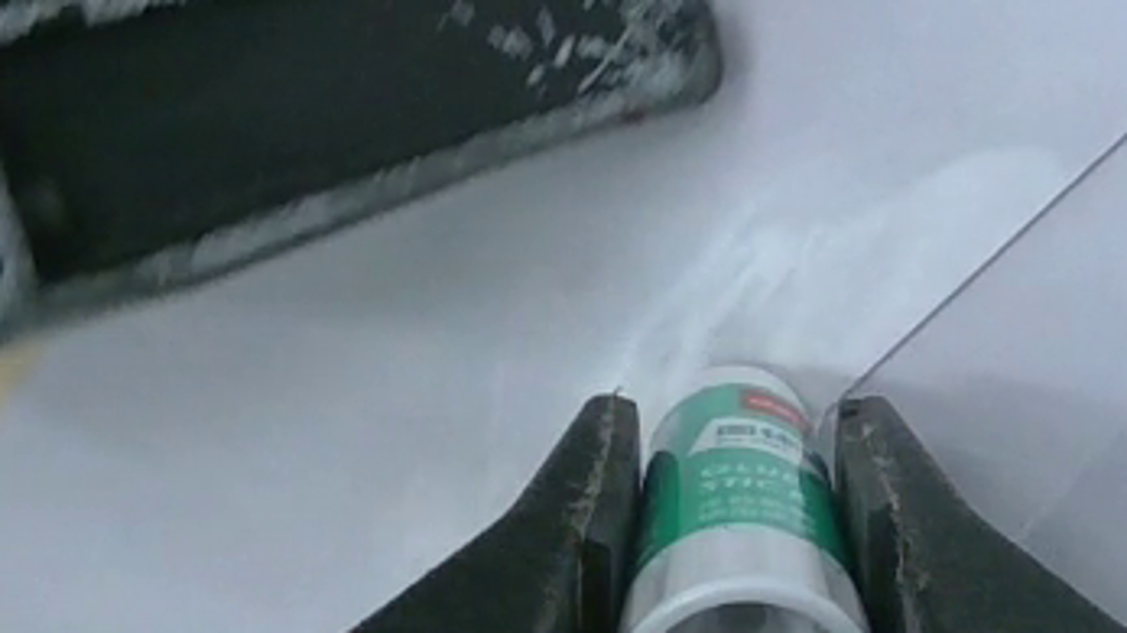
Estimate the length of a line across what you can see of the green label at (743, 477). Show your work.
Actual size ≈ 1.6 cm
Endpoints: (651, 477), (823, 477)
Size in pixels = 823 - 651 = 172 px
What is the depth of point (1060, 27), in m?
0.161
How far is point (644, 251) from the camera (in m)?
0.171
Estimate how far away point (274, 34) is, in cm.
12.5
